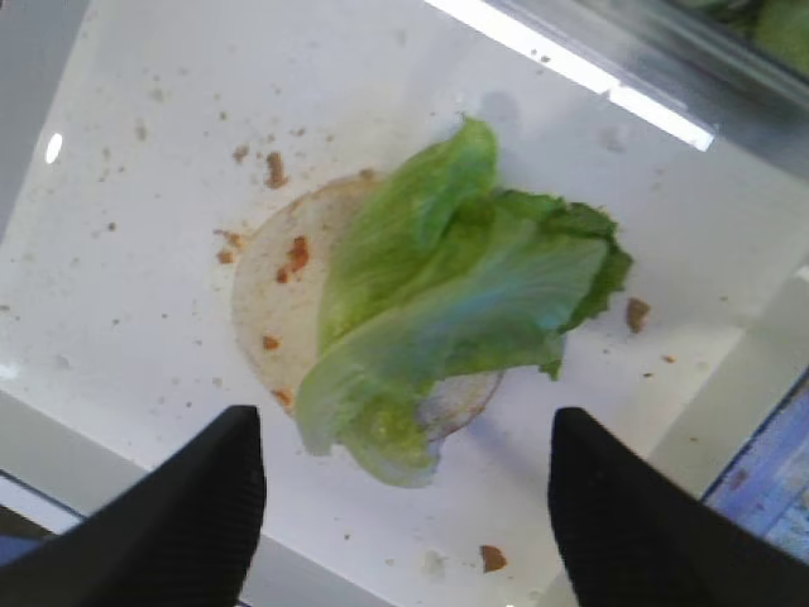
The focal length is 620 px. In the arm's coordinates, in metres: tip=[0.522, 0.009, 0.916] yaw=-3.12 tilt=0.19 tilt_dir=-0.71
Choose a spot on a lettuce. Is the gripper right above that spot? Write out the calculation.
Lettuce: at (462, 277)
Spot straight below the gripper: (434, 352)
Gap right in the picture ≈ 0.007 m
Gap up in the picture ≈ 0.023 m
Picture right, in the arm's axes = (cos(yaw), sin(yaw)) = (cos(-3.12), sin(-3.12)) = (-1.000, -0.022)
Picture up, in the arm's axes = (-sin(yaw), cos(yaw)) = (0.022, -1.000)
Move = gap right × picture right + gap up × picture up = 0.007 × (-1.000, -0.022) + 0.023 × (0.022, -1.000) = (-0.006, -0.023) m
New position = tip + move = (0.522, 0.009) + (-0.006, -0.023) = (0.516, -0.014) m
Length of the move = √((-0.006)² + (-0.023)²) = 0.024 m
Lined up (within 0.02 m)? 0.024 ≥ 0.02, so no
